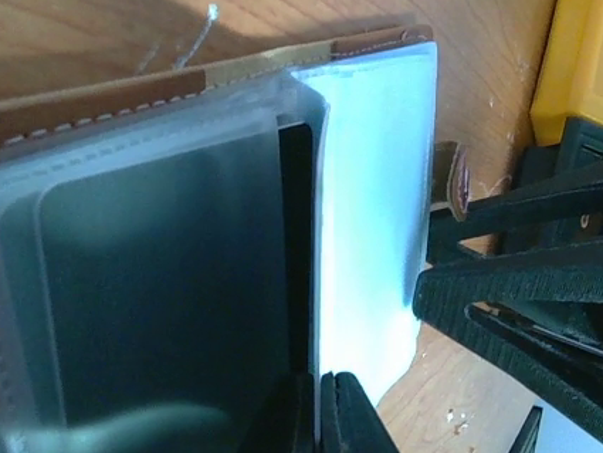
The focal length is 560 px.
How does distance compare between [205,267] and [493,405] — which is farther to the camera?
[493,405]

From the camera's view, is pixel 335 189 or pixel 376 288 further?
pixel 376 288

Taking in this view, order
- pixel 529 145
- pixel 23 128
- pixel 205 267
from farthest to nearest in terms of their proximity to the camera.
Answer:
pixel 529 145
pixel 205 267
pixel 23 128

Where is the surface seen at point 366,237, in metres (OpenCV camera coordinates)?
(0.015, 0.003, 0.132)

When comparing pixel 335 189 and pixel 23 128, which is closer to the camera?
pixel 23 128

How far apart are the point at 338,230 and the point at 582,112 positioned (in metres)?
0.243

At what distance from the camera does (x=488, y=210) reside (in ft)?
0.592

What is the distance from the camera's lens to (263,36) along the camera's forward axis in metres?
0.102

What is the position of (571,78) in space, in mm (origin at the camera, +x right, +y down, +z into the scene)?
(157, -86, 317)

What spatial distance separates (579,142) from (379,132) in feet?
0.727

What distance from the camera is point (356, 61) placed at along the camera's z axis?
0.390 ft

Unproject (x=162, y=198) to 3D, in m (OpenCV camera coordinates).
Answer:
(-0.020, -0.004, 0.079)

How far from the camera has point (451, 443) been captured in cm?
31.1

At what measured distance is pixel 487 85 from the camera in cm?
24.7

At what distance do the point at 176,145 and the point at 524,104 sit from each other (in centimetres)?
29.7

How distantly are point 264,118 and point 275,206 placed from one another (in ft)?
0.056

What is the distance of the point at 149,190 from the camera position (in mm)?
77

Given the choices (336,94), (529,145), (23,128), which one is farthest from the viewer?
(529,145)

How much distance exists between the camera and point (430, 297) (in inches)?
6.11

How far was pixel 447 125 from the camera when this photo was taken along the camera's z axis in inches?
8.15

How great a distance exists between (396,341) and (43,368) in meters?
0.107

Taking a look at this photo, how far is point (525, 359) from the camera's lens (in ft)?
0.503
